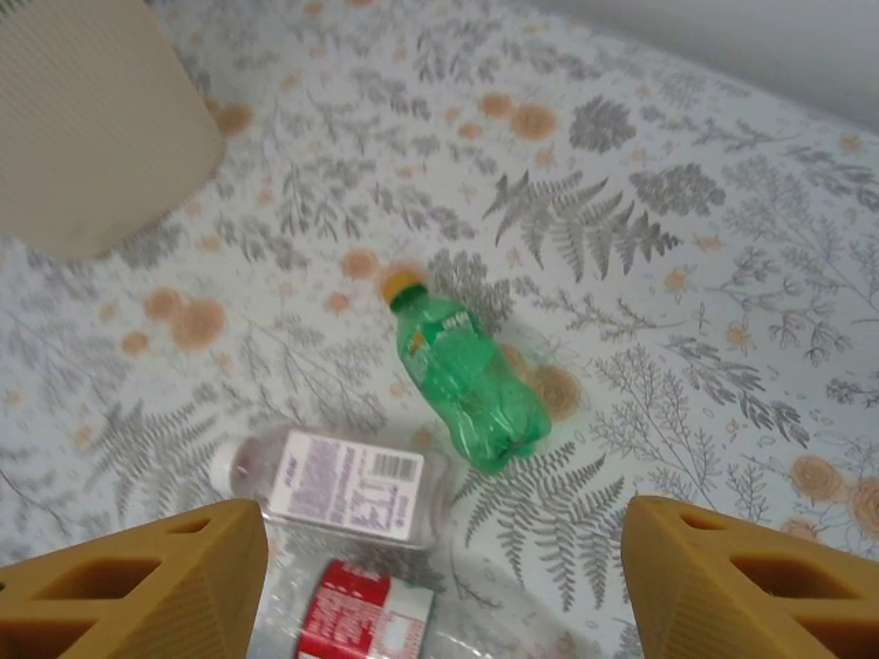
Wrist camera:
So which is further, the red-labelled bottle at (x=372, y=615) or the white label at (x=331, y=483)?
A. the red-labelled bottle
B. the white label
B

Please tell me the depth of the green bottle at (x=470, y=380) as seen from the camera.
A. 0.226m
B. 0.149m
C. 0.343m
C

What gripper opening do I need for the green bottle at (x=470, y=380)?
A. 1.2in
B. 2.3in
B

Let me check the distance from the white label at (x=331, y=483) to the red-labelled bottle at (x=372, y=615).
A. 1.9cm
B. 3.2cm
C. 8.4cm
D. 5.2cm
C

